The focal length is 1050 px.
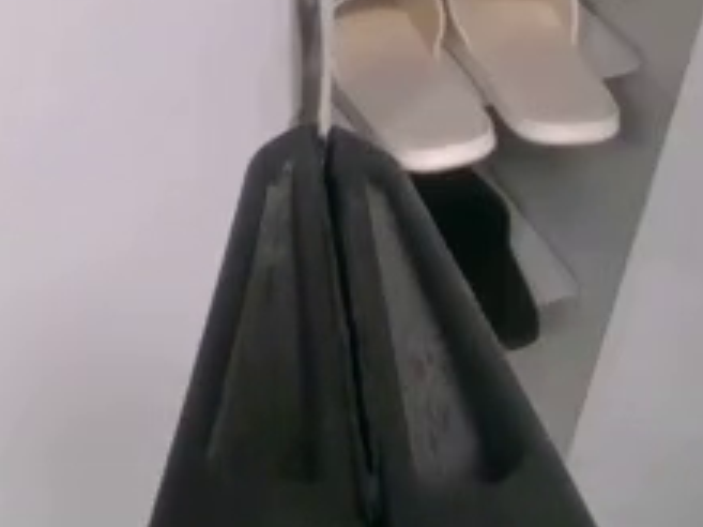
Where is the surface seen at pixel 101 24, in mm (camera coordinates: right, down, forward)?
(-114, -109, 464)

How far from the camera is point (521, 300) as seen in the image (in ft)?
2.698

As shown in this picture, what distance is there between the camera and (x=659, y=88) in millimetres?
697

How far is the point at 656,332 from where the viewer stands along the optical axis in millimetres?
809

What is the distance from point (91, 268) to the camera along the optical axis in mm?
557

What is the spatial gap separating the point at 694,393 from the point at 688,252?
0.149 m

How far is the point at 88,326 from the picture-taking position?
585mm

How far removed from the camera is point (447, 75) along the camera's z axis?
2.253 ft

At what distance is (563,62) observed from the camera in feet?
2.281

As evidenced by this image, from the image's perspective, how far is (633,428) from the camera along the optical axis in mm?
883

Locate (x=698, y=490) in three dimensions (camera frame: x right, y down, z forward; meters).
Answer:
(0.292, 0.192, 0.943)

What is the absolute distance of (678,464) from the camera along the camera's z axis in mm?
914

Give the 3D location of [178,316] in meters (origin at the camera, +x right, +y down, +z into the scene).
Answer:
(-0.102, 0.031, 0.608)
